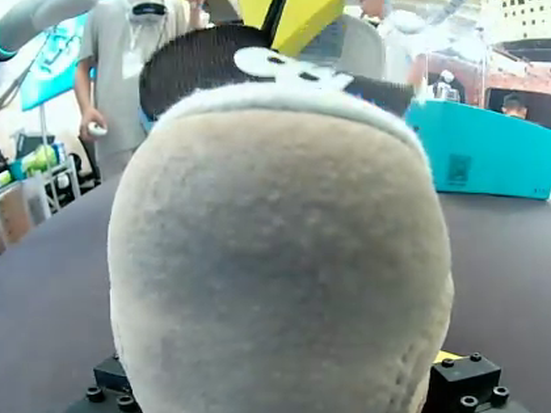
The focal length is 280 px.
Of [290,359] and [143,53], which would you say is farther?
[143,53]

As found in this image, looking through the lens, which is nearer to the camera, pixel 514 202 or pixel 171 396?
pixel 171 396

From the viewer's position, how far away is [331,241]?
0.04 metres

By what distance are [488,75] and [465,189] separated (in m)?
6.35

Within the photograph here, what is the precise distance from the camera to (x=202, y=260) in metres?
0.04

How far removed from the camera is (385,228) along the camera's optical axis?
0.04 metres

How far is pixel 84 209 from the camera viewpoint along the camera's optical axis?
0.39 meters

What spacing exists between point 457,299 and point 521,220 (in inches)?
9.55

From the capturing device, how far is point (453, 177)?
35.6 cm

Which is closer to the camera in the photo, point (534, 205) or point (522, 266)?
point (522, 266)

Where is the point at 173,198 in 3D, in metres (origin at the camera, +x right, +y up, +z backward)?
(-0.017, 0.002, -0.043)

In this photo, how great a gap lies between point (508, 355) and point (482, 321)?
0.03m

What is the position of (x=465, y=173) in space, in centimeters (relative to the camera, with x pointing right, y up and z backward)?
(28.8, 6.0, -35.2)

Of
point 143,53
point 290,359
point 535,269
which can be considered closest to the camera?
point 290,359

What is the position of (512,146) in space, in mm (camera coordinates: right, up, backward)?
(382, 117, -324)

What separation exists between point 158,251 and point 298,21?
0.276 ft

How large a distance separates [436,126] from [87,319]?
1.547 feet

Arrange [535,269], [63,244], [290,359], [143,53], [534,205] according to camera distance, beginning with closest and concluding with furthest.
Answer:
[290,359], [535,269], [63,244], [534,205], [143,53]

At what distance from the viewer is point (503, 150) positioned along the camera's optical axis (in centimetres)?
32.9

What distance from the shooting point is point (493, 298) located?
0.15 m

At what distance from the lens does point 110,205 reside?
38.8cm

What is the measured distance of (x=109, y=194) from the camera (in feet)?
1.46

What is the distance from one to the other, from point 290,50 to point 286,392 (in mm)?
99
